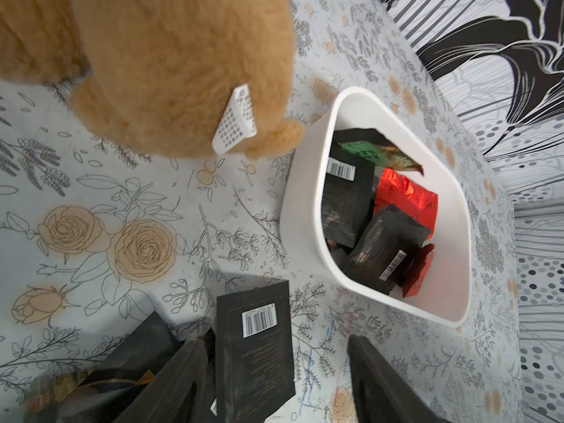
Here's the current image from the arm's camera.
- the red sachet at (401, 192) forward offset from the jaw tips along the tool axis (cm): 17
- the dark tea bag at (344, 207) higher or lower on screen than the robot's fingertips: higher
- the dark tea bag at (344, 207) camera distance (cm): 22
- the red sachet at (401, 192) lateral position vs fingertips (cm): 14 right
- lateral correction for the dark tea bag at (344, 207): right
